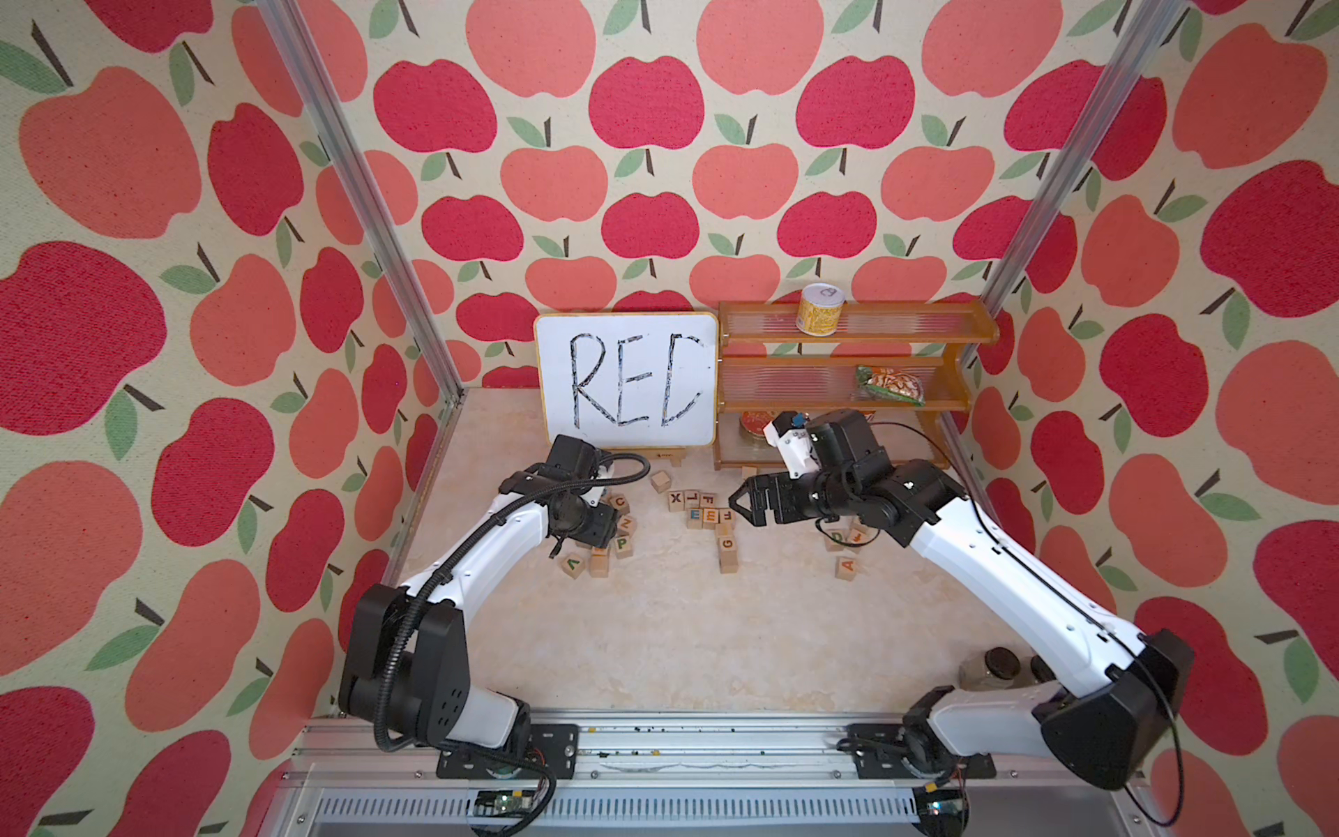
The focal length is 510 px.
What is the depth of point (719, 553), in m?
0.95
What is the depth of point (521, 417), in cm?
117.7
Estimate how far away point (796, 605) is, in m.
0.90
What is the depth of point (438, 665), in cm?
42.3
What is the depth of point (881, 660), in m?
0.84
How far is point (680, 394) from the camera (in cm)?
101.3
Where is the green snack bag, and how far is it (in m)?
(893, 382), 0.955 m
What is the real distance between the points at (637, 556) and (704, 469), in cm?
24.2
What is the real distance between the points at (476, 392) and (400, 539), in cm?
38.2
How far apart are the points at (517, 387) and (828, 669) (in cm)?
91.3
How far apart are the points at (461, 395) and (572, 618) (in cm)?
64.7
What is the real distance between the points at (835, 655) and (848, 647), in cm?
3.1
